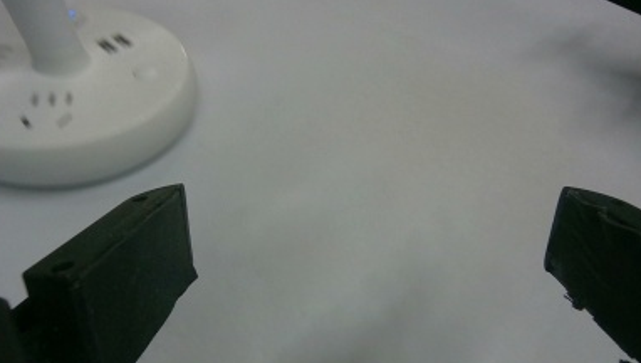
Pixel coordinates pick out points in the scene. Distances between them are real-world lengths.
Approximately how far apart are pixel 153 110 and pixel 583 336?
0.226 meters

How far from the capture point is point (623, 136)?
0.886 feet

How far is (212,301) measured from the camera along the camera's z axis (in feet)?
0.487

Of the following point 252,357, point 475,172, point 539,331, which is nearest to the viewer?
point 252,357

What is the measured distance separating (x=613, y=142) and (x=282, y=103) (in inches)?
9.71

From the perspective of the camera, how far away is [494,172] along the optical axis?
0.222m

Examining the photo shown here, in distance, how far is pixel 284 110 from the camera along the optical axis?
0.749 feet

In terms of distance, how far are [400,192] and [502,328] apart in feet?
0.269

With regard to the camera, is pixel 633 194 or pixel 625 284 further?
pixel 633 194

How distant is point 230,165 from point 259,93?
6.3 centimetres

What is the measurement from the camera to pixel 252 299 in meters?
0.151

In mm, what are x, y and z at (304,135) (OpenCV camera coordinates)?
(-9, -27, 217)

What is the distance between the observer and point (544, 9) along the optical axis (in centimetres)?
40.5

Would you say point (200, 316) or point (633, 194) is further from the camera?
point (633, 194)

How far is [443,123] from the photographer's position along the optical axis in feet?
0.804

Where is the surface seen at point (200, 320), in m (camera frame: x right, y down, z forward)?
(-0.047, 0.054, 0.143)

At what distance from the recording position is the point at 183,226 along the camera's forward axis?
0.274 ft

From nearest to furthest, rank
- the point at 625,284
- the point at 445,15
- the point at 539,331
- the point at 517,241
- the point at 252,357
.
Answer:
the point at 625,284
the point at 252,357
the point at 539,331
the point at 517,241
the point at 445,15

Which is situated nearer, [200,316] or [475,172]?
[200,316]

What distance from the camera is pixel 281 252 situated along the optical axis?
0.167 m

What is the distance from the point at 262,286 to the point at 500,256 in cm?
12.1

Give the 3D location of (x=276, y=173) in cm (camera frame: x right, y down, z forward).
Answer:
(-2.3, -0.4, 19.5)

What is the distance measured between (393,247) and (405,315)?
1.30 inches
